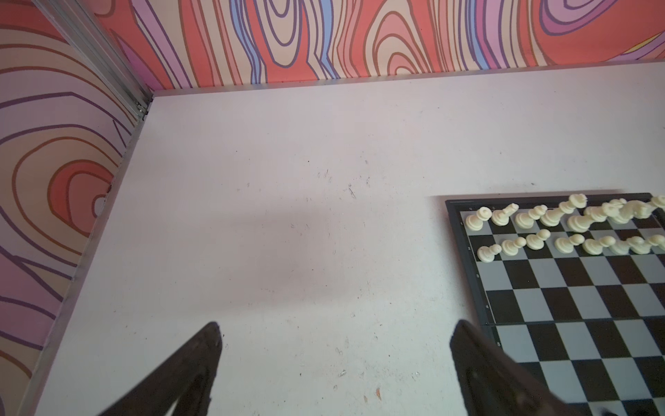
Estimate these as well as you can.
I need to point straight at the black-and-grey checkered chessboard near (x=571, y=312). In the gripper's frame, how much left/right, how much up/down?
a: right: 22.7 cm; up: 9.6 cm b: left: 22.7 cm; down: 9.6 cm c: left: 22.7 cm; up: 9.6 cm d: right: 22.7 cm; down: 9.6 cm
d: right: 22.7 cm; down: 9.6 cm

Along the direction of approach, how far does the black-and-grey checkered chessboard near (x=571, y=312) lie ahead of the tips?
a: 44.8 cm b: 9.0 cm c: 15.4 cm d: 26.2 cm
b: 9.0 cm

